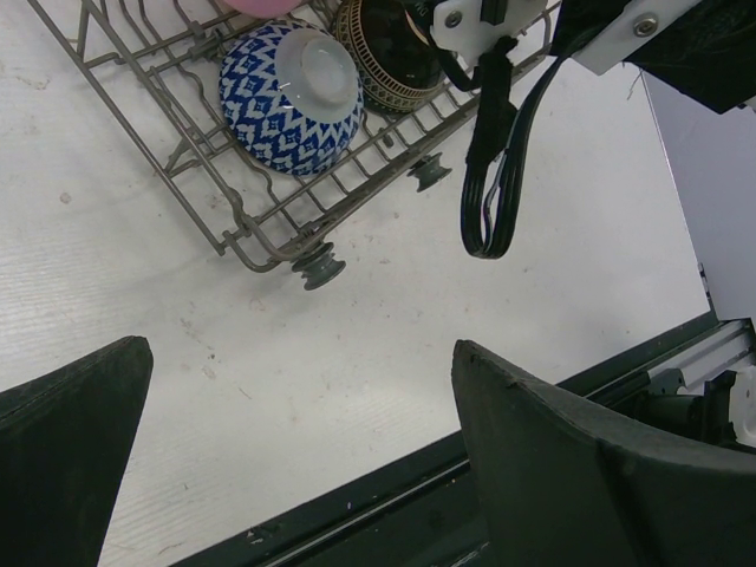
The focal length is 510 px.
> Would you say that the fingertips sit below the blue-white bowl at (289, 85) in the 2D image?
Yes.
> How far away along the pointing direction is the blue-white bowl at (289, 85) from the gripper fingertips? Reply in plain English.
The forward offset of the blue-white bowl at (289, 85) from the gripper's fingertips along the approach axis is 9.6 in.
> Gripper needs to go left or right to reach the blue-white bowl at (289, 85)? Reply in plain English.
To reach the blue-white bowl at (289, 85), the hand has to go left.
